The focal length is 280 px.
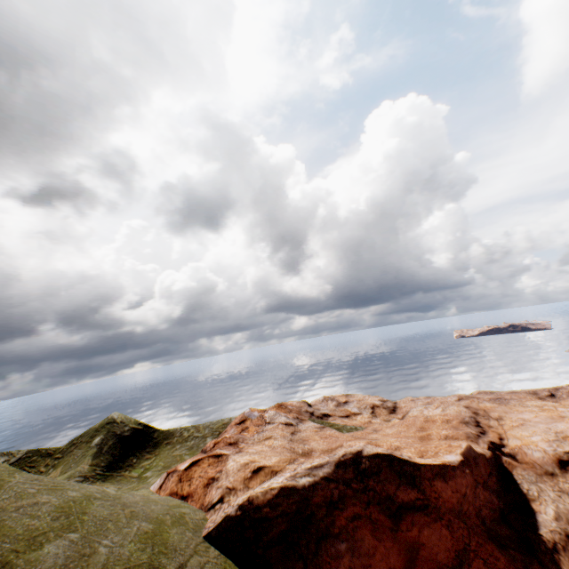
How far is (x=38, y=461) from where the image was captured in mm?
28375

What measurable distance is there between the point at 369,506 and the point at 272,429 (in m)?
10.8

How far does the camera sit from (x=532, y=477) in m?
23.9

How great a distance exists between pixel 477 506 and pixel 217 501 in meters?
16.8

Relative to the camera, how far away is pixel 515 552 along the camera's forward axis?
16.7m

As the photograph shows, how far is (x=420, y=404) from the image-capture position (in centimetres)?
4131

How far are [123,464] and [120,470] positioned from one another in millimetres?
644

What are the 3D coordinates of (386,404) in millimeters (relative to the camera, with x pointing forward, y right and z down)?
(41844, 14972, 17718)

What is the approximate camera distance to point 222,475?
57.6 feet

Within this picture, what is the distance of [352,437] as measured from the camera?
85.4ft

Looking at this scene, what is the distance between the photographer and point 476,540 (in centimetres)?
1576

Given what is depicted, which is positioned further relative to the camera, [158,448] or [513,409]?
[513,409]

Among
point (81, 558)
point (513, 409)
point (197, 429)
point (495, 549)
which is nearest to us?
point (81, 558)

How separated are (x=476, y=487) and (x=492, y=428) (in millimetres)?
16196

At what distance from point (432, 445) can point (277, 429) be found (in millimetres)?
12561

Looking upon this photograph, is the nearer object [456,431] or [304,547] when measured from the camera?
[304,547]

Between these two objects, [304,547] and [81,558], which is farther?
[304,547]

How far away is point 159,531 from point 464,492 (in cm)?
1741

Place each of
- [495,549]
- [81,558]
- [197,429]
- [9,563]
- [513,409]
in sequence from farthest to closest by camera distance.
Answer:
[513,409] > [197,429] > [495,549] > [81,558] > [9,563]

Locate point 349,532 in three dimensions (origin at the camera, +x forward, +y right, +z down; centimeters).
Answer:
(1465, 336, 1275)

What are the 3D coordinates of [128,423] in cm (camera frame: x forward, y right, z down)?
(3059, -1678, 1496)

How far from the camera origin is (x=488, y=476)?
22.1 m

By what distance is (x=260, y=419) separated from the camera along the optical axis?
27.3m
